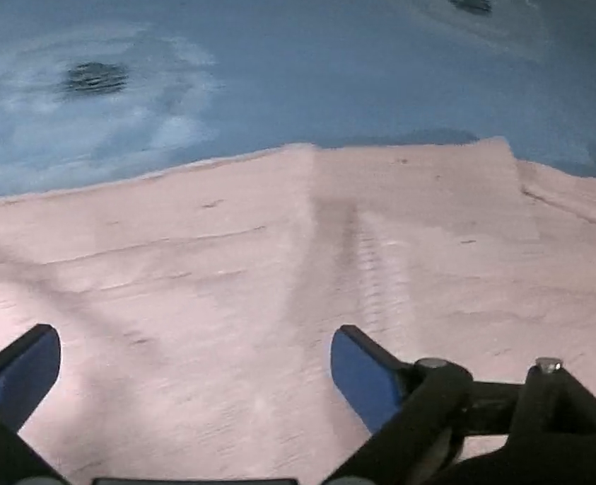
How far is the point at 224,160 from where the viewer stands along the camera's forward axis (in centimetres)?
27.0

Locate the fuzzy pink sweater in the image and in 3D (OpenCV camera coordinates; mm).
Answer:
[268, 277], at (-13, 15, 233)

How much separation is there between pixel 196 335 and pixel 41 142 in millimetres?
161

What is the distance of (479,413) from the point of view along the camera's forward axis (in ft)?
0.327

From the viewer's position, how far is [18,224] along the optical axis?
0.757 feet

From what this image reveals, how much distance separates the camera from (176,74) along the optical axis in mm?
333

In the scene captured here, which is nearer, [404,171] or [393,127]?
[404,171]

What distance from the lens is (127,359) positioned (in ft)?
0.642

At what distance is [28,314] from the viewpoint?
0.196 metres

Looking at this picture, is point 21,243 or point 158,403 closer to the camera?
point 158,403

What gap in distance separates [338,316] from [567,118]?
26.3 cm

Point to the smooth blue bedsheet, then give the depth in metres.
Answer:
[126, 14], 0.381 metres

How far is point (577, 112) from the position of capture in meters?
0.367

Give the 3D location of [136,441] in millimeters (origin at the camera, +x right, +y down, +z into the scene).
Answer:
(-56, 74, 178)

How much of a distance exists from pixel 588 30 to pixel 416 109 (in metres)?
0.301

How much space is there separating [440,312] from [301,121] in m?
0.148

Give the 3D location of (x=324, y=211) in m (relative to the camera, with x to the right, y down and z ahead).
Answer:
(0.013, -0.015, 0.255)

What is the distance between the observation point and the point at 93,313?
20.7cm
